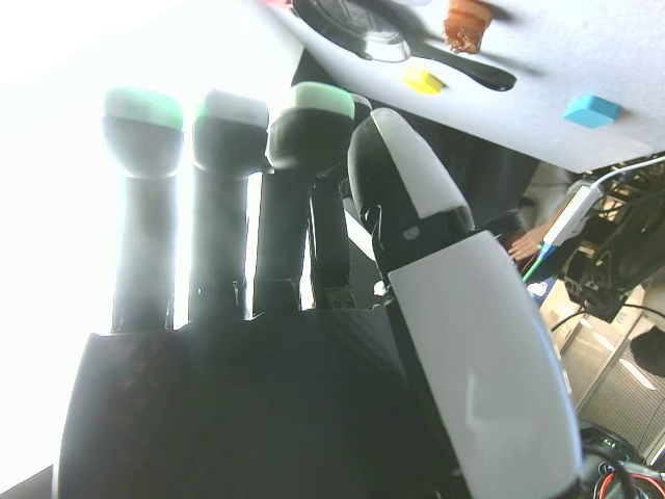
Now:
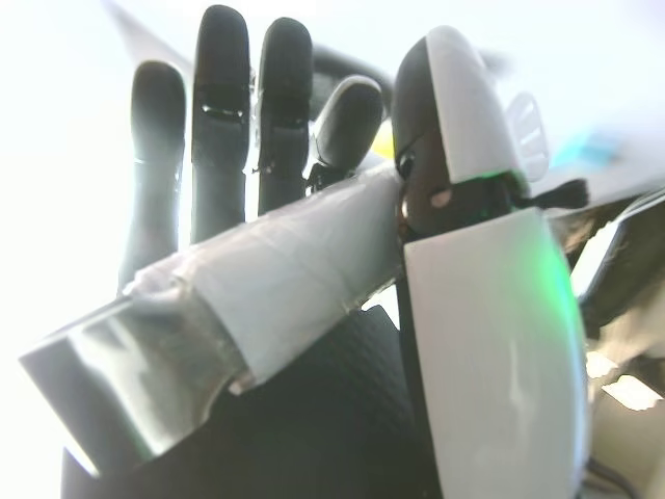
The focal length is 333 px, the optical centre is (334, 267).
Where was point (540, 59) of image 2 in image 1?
[547, 22]
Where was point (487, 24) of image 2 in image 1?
out of view
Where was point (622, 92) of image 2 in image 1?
[619, 63]
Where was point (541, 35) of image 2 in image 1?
[546, 0]
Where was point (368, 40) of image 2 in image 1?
out of view
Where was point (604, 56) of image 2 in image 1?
[600, 26]
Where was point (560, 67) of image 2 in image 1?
[564, 31]
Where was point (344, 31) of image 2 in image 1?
out of view
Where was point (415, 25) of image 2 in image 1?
out of view
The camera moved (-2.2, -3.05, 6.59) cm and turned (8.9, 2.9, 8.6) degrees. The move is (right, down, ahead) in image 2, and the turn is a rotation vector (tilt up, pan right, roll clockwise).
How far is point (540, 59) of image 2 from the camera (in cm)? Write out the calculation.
Same point in image 1: (547, 22)
Lens distortion: too large to triangulate
Estimated depth: about 25.3 cm
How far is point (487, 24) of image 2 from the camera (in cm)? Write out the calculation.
Same point in image 1: out of view, so can't triangulate
Estimated depth: about 22.9 cm
